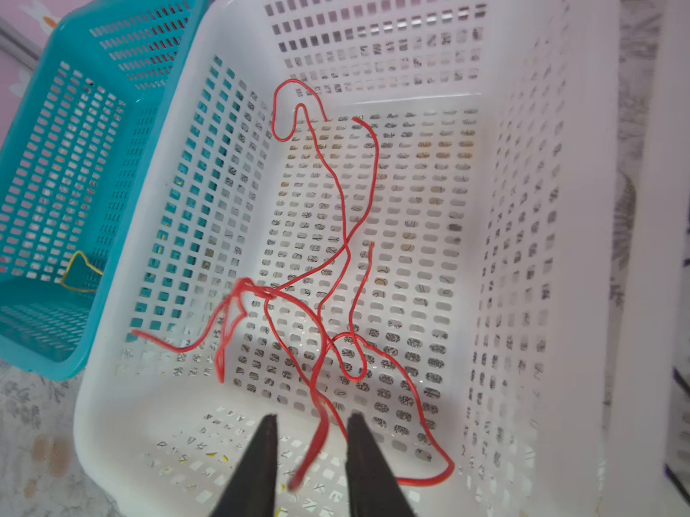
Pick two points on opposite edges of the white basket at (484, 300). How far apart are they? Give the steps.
Real size: about 26.4 cm
Opposite edges: (120, 264), (608, 268)
Apparent size = sqrt((608 - 120)^2 + (268 - 264)^2) = 488 px
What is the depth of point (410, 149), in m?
0.26
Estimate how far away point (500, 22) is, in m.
0.20
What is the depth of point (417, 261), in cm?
23.4
